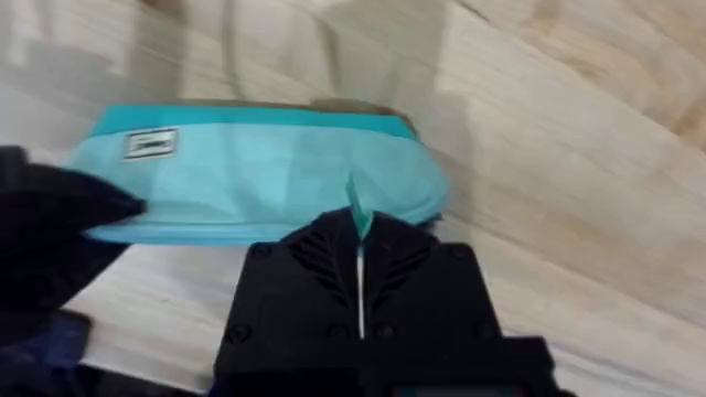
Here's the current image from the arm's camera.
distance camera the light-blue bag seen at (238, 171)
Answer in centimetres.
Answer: It's 23.6 centimetres away.
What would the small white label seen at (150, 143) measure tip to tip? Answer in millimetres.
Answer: close to 32 millimetres
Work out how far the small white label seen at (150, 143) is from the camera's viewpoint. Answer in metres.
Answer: About 0.247 metres.
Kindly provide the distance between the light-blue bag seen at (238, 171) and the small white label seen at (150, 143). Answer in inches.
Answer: Straight line: 2.4 inches.
